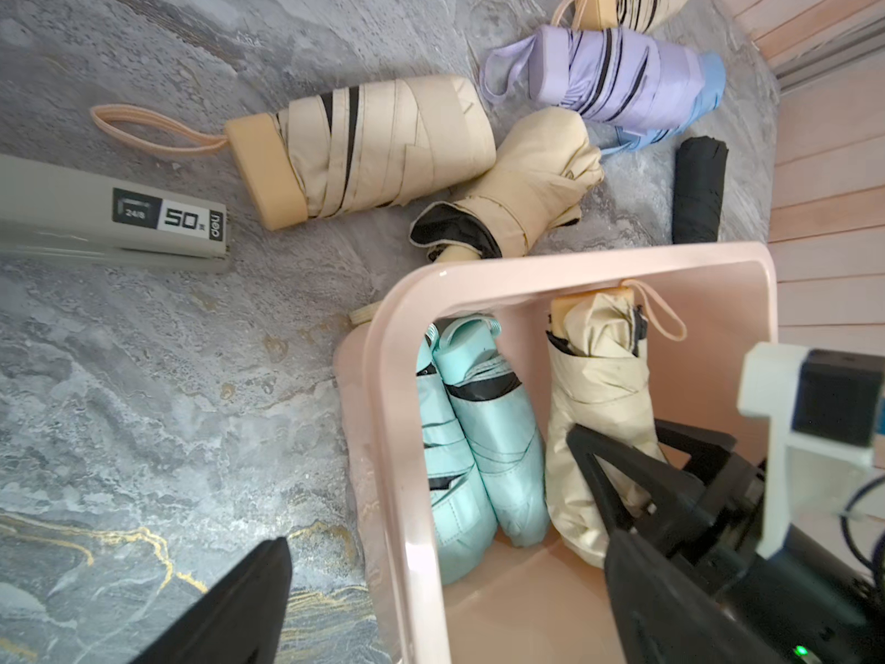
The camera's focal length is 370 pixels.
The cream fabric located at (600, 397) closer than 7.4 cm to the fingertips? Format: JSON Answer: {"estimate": false}
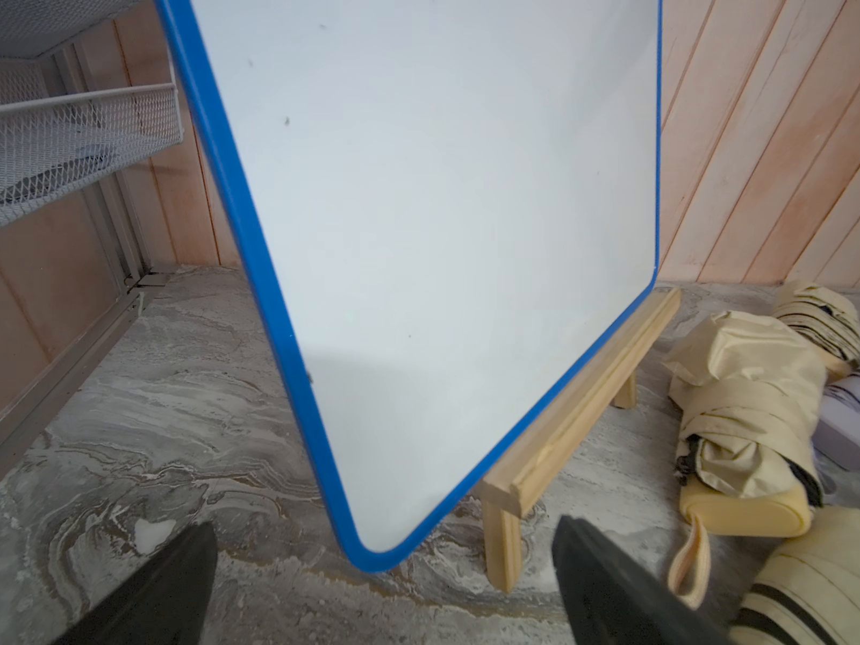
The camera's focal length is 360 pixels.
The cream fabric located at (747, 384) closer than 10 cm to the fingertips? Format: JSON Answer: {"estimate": false}
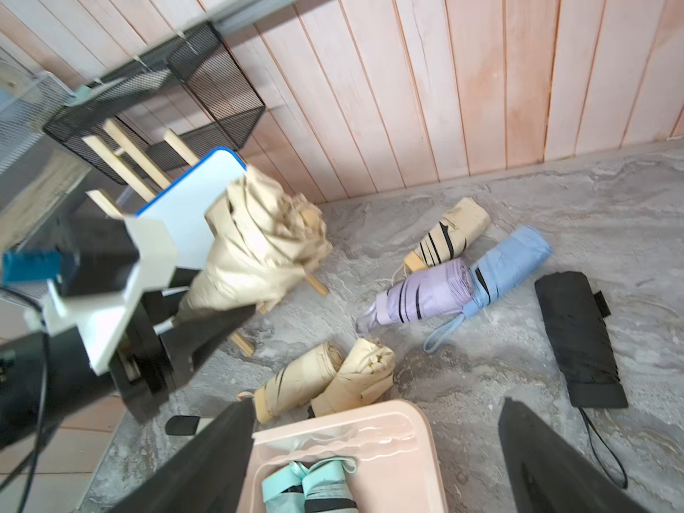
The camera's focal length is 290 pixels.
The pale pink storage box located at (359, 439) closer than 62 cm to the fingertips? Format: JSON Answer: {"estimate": true}
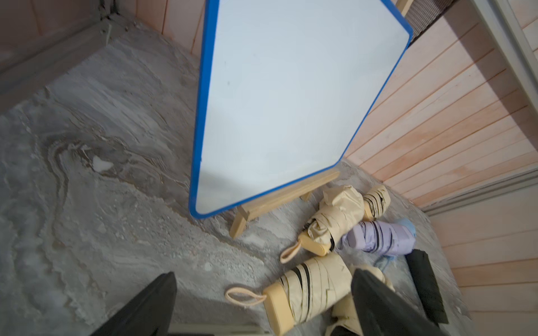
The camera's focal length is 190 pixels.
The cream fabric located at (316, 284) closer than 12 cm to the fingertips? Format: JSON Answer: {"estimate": false}
